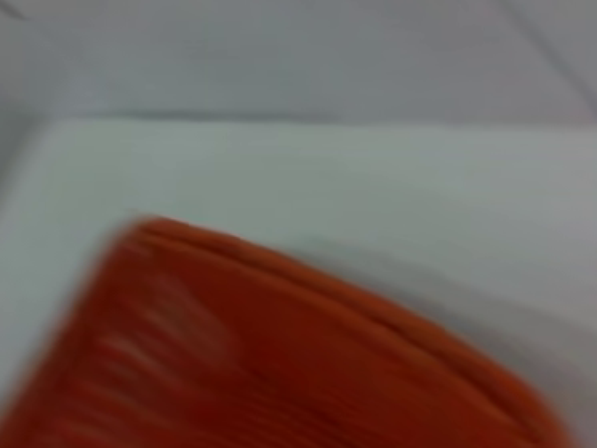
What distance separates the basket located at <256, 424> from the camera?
Approximately 48.8 cm
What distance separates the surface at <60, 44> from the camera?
Approximately 63.1 cm
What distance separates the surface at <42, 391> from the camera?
Approximately 55.0 cm
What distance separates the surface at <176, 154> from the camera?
Approximately 67.3 cm
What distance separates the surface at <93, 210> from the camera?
Approximately 74.6 cm
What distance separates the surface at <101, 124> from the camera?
Approximately 80.2 cm
